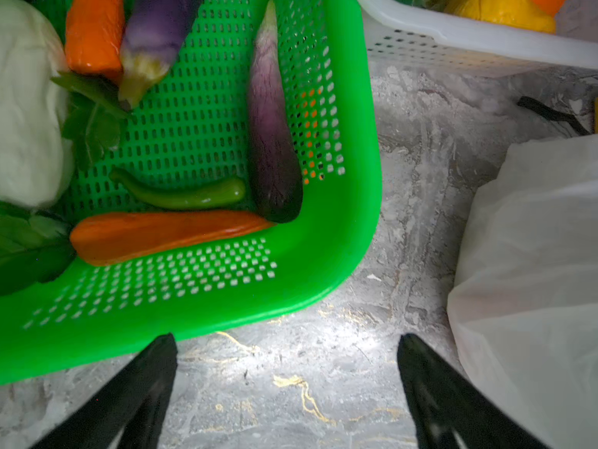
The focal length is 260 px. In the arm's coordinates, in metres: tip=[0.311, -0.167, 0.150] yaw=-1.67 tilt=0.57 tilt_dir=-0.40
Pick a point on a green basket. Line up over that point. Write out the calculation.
Green basket: pixel (191, 292)
Spot straight below the gripper: (270, 311)
Error right in the picture ≈ -0.043 m
Error up in the picture ≈ 0.008 m
Picture right, in the arm's axes = (cos(yaw), sin(yaw)) = (cos(-1.67), sin(-1.67)) = (-0.099, -0.995)
Picture up, in the arm's axes = (-sin(yaw), cos(yaw)) = (0.995, -0.099)
Move = error right × picture right + error up × picture up = -0.043 × (-0.099, -0.995) + 0.008 × (0.995, -0.099) = (0.012, 0.042) m
New position = tip + move = (0.311, -0.167) + (0.012, 0.042) = (0.323, -0.125) m
Distance to move = √(0.012² + 0.042²) = 0.044 m
Lined up to begin with (within 0.02 m)? 0.044 ≥ 0.02, so no
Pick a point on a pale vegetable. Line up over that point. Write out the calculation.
Pale vegetable: pixel (22, 152)
Spot straight below the gripper: (270, 311)
Error right in the picture ≈ -0.152 m
Error up in the picture ≈ 0.085 m
Picture right, in the arm's axes = (cos(yaw), sin(yaw)) = (cos(-1.67), sin(-1.67)) = (-0.099, -0.995)
Picture up, in the arm's axes = (-sin(yaw), cos(yaw)) = (0.995, -0.099)
Move = error right × picture right + error up × picture up = -0.152 × (-0.099, -0.995) + 0.085 × (0.995, -0.099) = (0.100, 0.143) m
New position = tip + move = (0.311, -0.167) + (0.100, 0.143) = (0.411, -0.024) m
Distance to move = √(0.100² + 0.143²) = 0.174 m
Lined up to begin with (within 0.02 m)? 0.174 ≥ 0.02, so no
